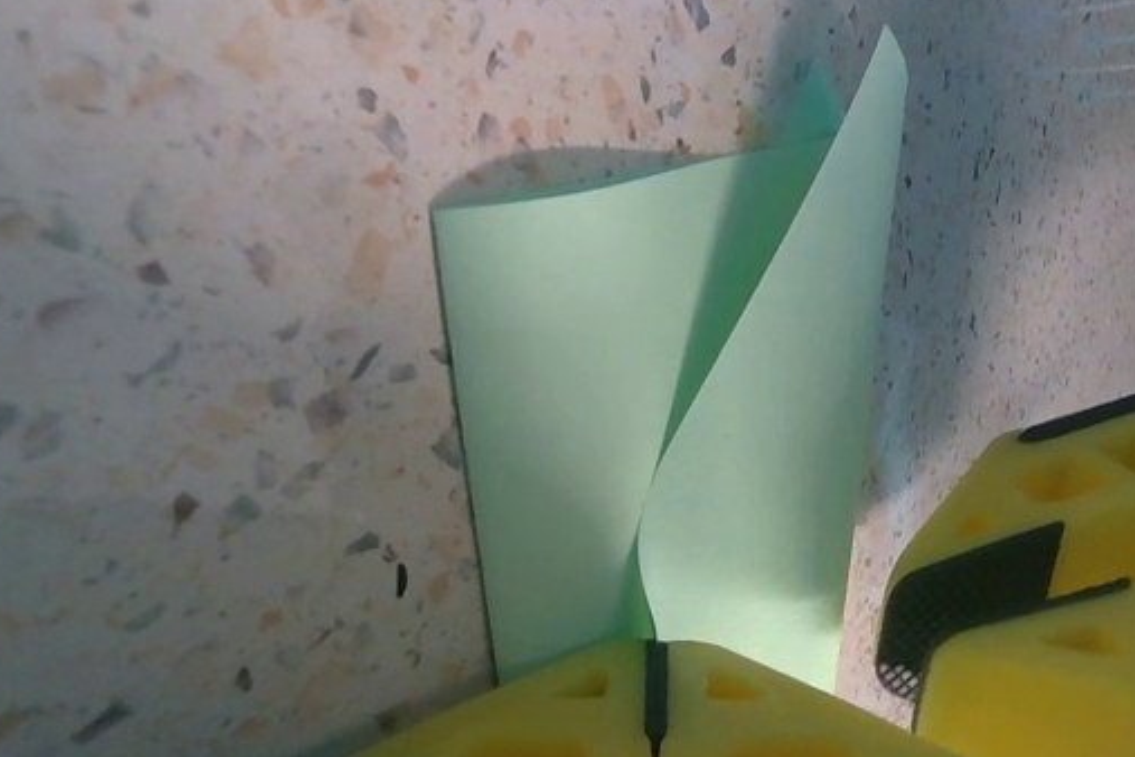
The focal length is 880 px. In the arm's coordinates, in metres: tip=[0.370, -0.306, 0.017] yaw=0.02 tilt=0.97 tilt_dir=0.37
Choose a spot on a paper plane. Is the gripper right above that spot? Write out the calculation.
Paper plane: pixel (681, 435)
Going straight down, the gripper lands at: (606, 665)
Error right in the picture ≈ 0.010 m
Error up in the picture ≈ 0.025 m
Picture right, in the arm's axes = (cos(yaw), sin(yaw)) = (cos(0.02), sin(0.02)) = (1.000, 0.020)
Picture up, in the arm's axes = (-sin(yaw), cos(yaw)) = (-0.020, 1.000)
Move = error right * picture right + error up * picture up = 0.010 * (1.000, 0.020) + 0.025 * (-0.020, 1.000) = (0.009, 0.025) m
Target = tip + move = (0.370, -0.306) + (0.009, 0.025) = (0.379, -0.281) m
Distance to move = sqrt(0.009^2 + 0.025^2) = 0.027 m
Lined up (within 0.02 m)? 0.027 >= 0.02, so no
